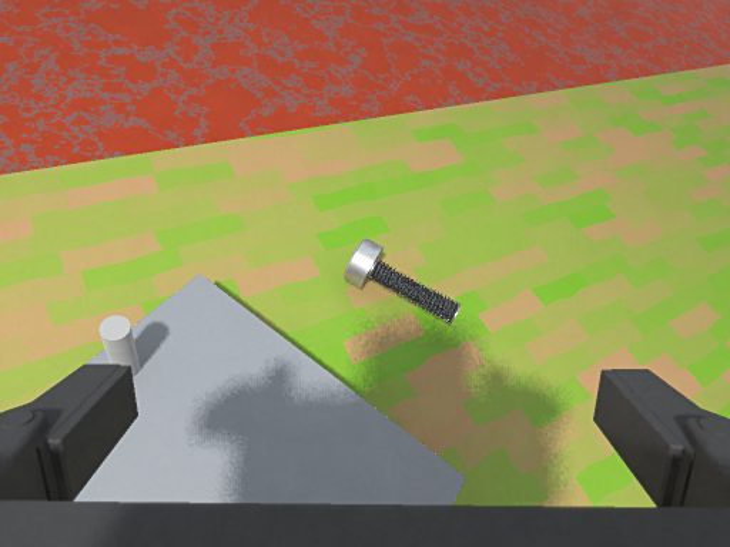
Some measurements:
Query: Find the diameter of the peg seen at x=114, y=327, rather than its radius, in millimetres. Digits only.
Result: 14
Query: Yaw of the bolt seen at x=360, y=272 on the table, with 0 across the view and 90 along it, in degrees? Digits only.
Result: 26
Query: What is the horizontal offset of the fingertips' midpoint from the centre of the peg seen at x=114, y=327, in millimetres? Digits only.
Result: 125
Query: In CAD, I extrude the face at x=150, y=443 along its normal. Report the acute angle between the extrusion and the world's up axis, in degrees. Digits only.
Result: 0
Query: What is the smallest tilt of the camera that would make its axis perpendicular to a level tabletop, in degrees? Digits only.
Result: 39
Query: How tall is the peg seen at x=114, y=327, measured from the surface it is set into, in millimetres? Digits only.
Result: 48
